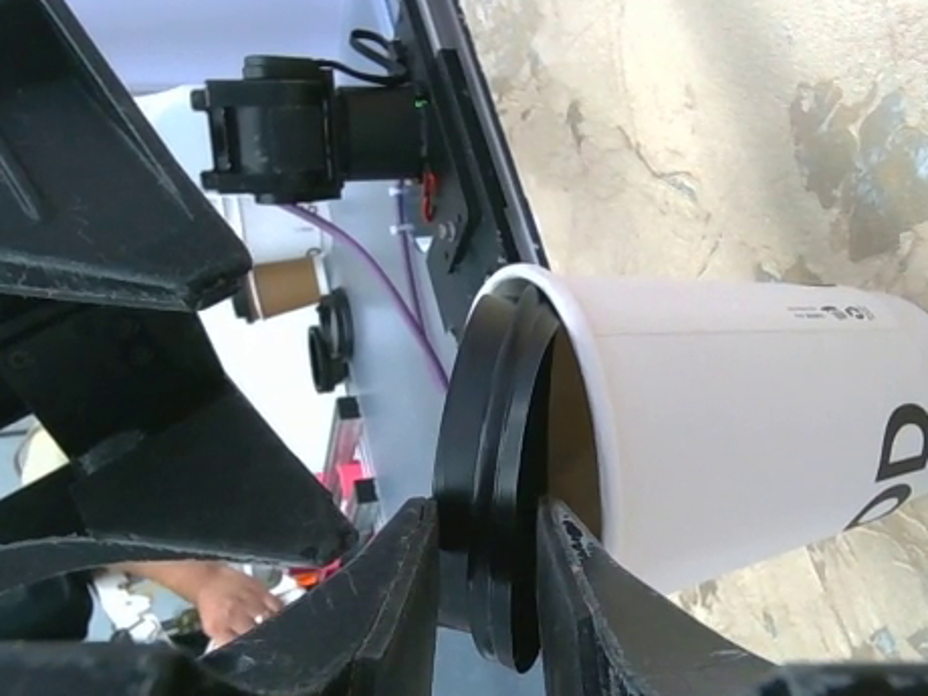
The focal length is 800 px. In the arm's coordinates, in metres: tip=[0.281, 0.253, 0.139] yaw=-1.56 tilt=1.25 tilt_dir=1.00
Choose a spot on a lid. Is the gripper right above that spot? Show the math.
Lid: pixel (485, 408)
Where the gripper would land: (865, 450)
Offset right in the picture: about -0.002 m
Offset up in the picture: about 0.020 m
Picture right, in the arm's axes = (cos(yaw), sin(yaw)) = (cos(-1.56), sin(-1.56)) = (0.011, -1.000)
Picture up, in the arm's axes = (-sin(yaw), cos(yaw)) = (1.000, 0.011)
Move = offset right * picture right + offset up * picture up = -0.002 * (0.011, -1.000) + 0.020 * (1.000, 0.011) = (0.020, 0.002) m
New position = tip + move = (0.281, 0.253) + (0.020, 0.002) = (0.301, 0.255) m
Length of the move = sqrt(0.020^2 + 0.002^2) = 0.02010 m
Lined up (within 0.02 m)? 0.02010 >= 0.02, so no
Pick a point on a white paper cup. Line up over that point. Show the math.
White paper cup: pixel (743, 428)
Where the gripper would land: (865, 450)
Offset right in the picture: about 0.007 m (as if seen from straight overhead; perspective puts the point's pixel left of the landing spot)
Offset up in the picture: about 0.013 m
Picture right, in the arm's axes = (cos(yaw), sin(yaw)) = (cos(-1.56), sin(-1.56)) = (0.011, -1.000)
Picture up, in the arm's axes = (-sin(yaw), cos(yaw)) = (1.000, 0.011)
Move = offset right * picture right + offset up * picture up = 0.007 * (0.011, -1.000) + 0.013 * (1.000, 0.011) = (0.013, -0.007) m
New position = tip + move = (0.281, 0.253) + (0.013, -0.007) = (0.294, 0.246) m
Length of the move = sqrt(0.013^2 + (-0.007)^2) = 0.015 m
Lined up to begin with (within 0.02 m)? 0.015 < 0.02, so yes
